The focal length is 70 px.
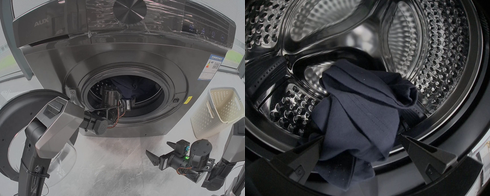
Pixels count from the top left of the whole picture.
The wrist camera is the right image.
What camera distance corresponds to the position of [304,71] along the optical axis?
0.175 meters

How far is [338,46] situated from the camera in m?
0.158

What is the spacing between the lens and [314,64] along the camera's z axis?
0.177 m

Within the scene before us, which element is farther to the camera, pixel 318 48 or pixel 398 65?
pixel 398 65

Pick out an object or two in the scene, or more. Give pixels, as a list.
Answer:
- washing machine drum [440,47]
- dark navy garment [360,115]

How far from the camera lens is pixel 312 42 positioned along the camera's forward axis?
135 millimetres

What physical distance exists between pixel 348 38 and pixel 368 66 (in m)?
0.094

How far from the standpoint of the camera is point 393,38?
6.89 inches

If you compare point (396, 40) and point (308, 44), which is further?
point (396, 40)

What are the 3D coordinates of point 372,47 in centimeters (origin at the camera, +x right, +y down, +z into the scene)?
(1.5, -13.6, 17.6)

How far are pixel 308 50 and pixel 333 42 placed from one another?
3.00 inches

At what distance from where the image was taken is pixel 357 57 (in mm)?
189

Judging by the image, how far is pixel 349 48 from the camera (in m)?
0.168

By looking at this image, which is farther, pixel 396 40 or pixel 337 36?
pixel 396 40

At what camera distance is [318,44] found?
14.2 centimetres

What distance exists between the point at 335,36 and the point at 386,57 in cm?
15.1

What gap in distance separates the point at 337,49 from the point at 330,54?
0.023 metres

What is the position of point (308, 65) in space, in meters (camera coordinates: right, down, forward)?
(-0.173, -0.098, 0.173)
